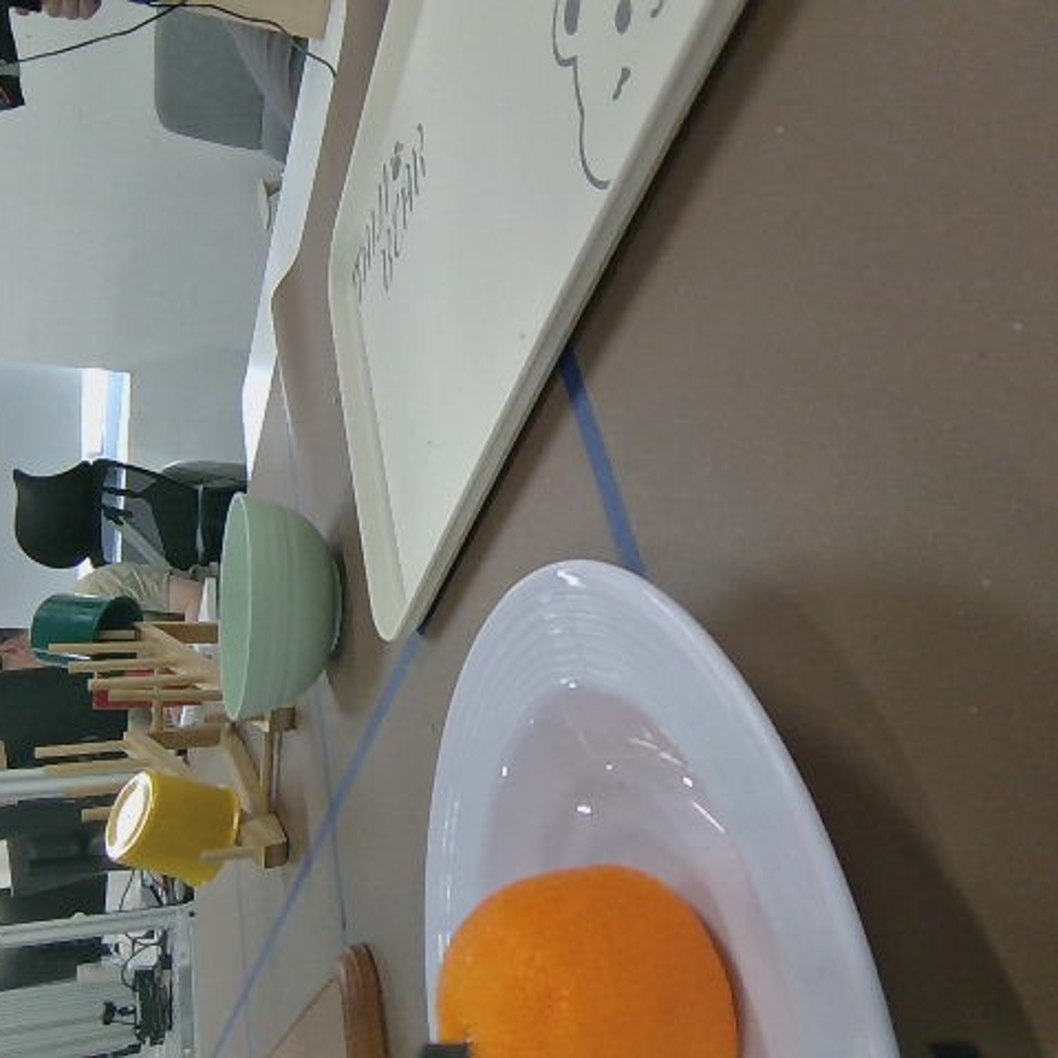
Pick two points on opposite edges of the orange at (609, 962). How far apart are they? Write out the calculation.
Real span ≈ 5.7 cm
Opposite edges: (444, 962), (721, 962)
Span in the image = 721 − 444 = 277 px
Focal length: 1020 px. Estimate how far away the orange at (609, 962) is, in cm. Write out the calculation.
Distance = focal length × real span / span in the image = 1020 × 5.7 / 277 = 21.0 cm
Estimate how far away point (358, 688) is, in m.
0.559
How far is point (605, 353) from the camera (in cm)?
30.3
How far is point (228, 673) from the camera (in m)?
0.645
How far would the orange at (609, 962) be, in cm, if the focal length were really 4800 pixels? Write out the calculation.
Distance = focal length × real span / span in the image = 4800 × 5.7 / 277 = 98.8 cm
